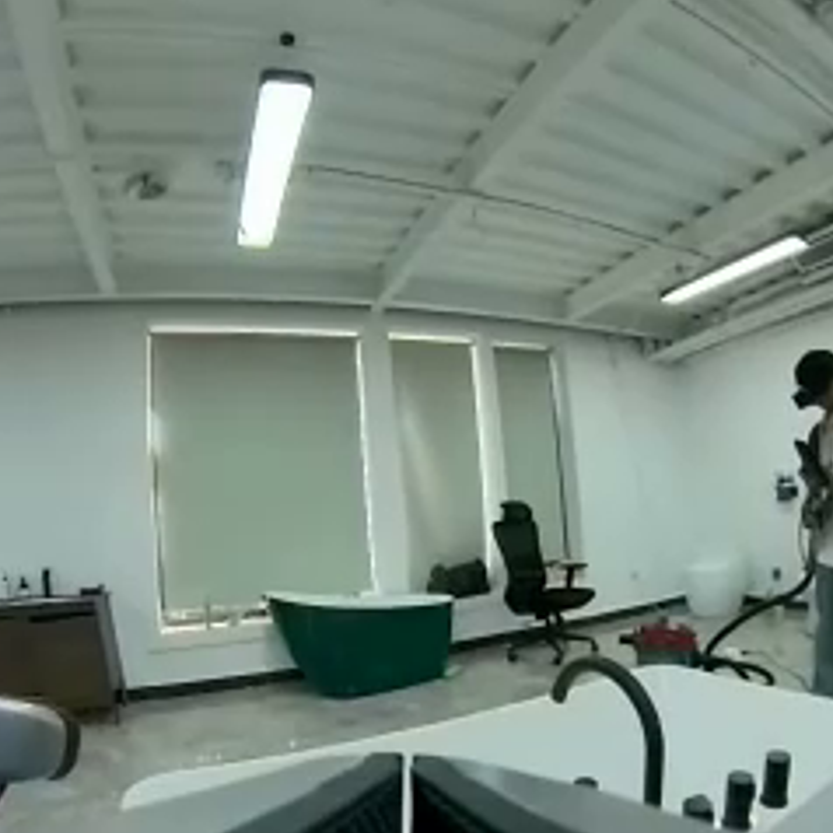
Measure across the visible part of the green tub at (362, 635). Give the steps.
Real size: about 107.7 cm
Opposite edges: (285, 645), (449, 645)
Size in pixels = 449 - 285 = 164 px
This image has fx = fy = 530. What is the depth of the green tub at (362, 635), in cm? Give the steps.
Depth = focal length * real size / size in pixels = 530 * 107.7 / 164 = 348.1 cm
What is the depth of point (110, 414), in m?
3.40
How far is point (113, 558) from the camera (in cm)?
333.0
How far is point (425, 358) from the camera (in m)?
4.34
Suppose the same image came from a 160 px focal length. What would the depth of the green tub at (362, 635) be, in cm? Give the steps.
Depth = focal length * real size / size in pixels = 160 * 107.7 / 164 = 105.1 cm
